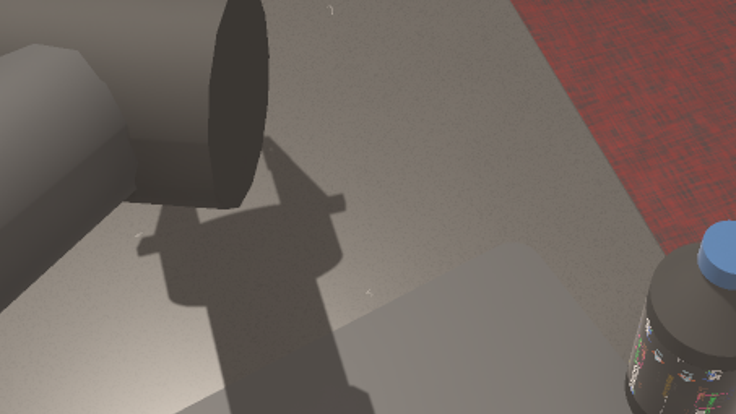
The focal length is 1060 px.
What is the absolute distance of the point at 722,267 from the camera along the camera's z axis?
1.534ft

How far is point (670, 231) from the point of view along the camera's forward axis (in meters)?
1.702

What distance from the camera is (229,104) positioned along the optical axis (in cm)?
37.6

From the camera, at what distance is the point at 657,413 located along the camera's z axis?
1.821 feet

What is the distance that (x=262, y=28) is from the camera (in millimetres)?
412

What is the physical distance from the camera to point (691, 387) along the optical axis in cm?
51.8

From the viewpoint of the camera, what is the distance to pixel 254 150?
1.367ft

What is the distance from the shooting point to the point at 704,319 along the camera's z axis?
0.487 meters

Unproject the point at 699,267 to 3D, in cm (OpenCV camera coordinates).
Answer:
(15.4, 2.8, 48.3)
